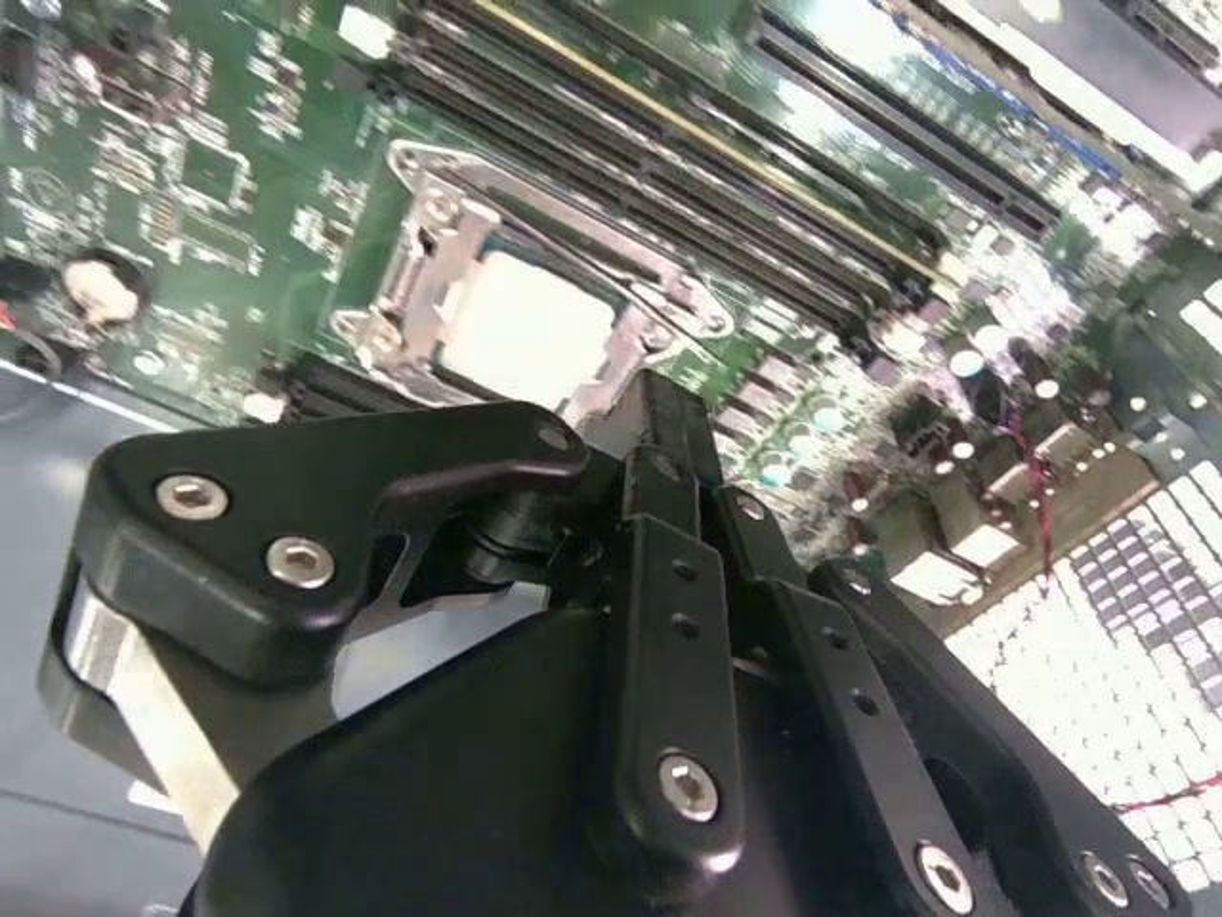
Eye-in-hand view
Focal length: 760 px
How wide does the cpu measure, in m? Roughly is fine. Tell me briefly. About 0.04 metres across.
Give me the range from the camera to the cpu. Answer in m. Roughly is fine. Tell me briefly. 0.21 metres.
